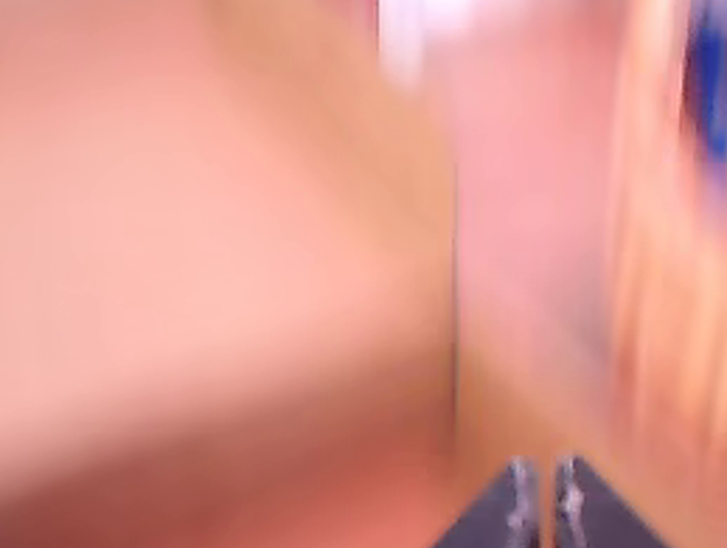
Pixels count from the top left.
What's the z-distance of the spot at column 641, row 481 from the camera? approx. 30.9 cm
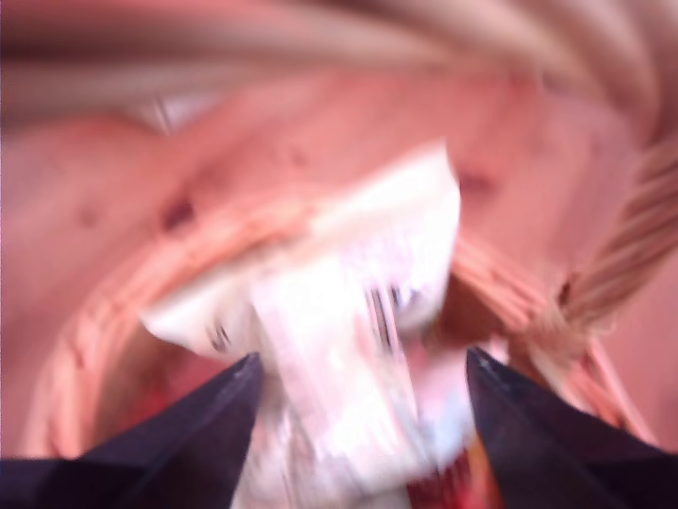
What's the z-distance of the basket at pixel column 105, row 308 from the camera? approx. 17.8 cm
